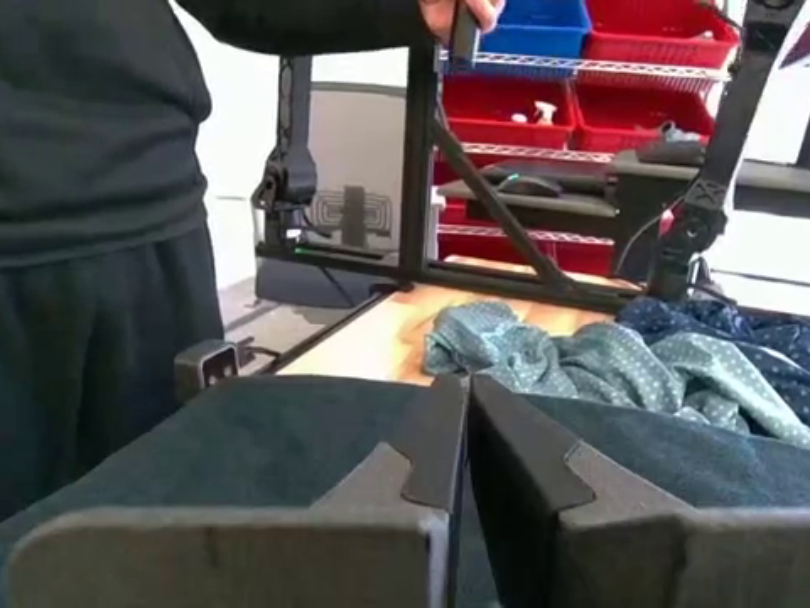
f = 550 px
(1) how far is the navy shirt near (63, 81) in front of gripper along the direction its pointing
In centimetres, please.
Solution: Around 26.5 centimetres
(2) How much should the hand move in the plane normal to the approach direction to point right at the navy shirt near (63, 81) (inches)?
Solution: Left by 9.0 inches and up by 2.6 inches
